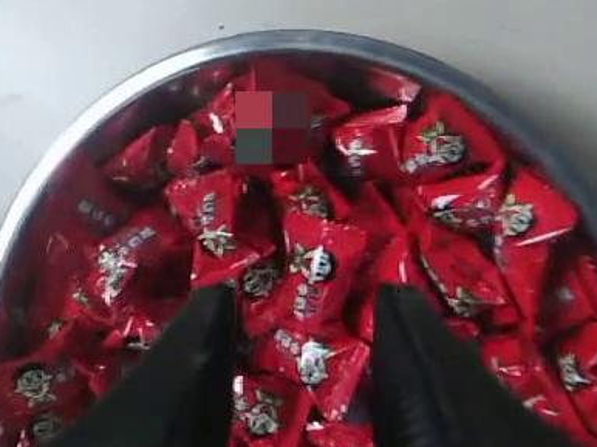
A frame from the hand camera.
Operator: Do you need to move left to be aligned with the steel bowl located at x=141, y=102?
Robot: Yes.
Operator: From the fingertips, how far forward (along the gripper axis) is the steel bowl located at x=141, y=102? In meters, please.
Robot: About 0.161 meters.
